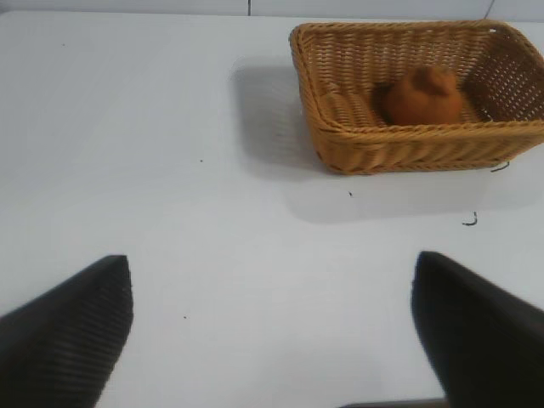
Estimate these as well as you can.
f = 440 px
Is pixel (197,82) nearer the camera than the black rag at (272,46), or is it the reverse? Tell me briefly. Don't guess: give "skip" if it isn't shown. skip
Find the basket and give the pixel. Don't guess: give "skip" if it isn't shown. (408,144)
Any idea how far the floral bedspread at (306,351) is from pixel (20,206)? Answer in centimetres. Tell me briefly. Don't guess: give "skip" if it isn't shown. skip
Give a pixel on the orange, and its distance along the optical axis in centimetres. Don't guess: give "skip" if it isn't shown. (422,96), 47.4 cm
